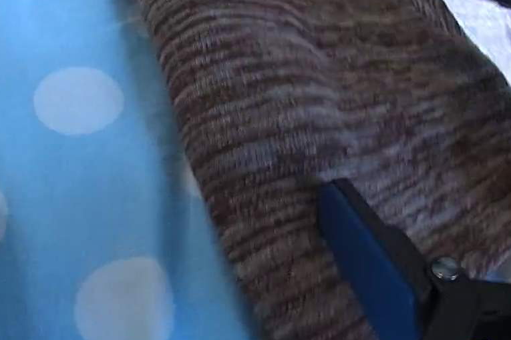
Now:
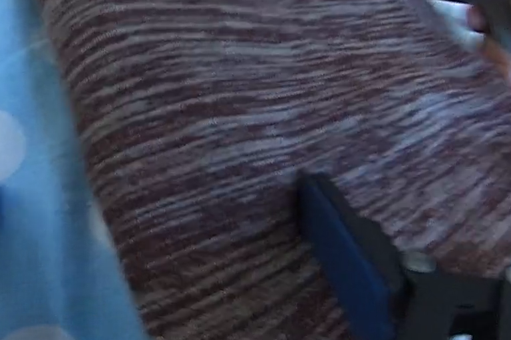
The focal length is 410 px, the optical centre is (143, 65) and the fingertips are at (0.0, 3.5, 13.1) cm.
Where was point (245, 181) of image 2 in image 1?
[309, 138]
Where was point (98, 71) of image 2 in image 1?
[192, 45]
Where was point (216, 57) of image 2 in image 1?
[284, 42]
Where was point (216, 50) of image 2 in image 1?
[283, 36]
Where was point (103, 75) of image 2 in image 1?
[197, 47]
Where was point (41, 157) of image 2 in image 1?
[136, 113]
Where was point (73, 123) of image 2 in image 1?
[167, 88]
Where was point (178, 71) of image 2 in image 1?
[258, 48]
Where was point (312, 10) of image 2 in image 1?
[347, 18]
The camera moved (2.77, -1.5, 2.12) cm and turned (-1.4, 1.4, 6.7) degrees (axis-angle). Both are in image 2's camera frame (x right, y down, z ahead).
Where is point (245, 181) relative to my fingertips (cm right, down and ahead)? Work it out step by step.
In image 1: (309, 138)
Lens distortion: large, but it has little effect on this depth
Without the rotation = (309, 138) rotated by (1.4, -1.4, -6.7) degrees = (304, 108)
Shift in y = 108 − 181 = -73 px
Pixels from centre = 108 − 65 = 43 px
Depth = (focal length × move down − pixels from centre × move ahead) / shift = (410 × (-1.5) − 43 × 2.12) / (-73) = (-615 − 91.16) / (-73) = -706.16 / (-73) = 9.7 cm
Right of the camera ≈ 2.5 cm
Down from the camera ≈ 2.9 cm
Offset = (right, down, depth) − fingertips = (2.5, 2.9, 9.7) − (0.0, 3.5, 13.1) = (2.5, -0.6, -3.4) cm
If I closed now, would that point be between the fingertips? maybe
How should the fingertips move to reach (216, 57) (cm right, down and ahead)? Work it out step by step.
In image 1: (284, 42)
Lens distortion: too large to triangulate
Estimated depth ≈ 12.9 cm
Right of the camera = (x − centre x) × depth / focal length = (216 − 143) × 12.9 / 410 = 2.3 cm
Down from the camera = (y − centre y) × depth / focal length = (57 − 65) × 12.9 / 410 = -0.3 cm
Offset = (right, down, depth) − fingertips = (2.3, -0.3, 12.9) − (0.0, 3.5, 13.1) = (2.3, -3.8, -0.2) cm
If I closed now, would that point be between the fingertips? no
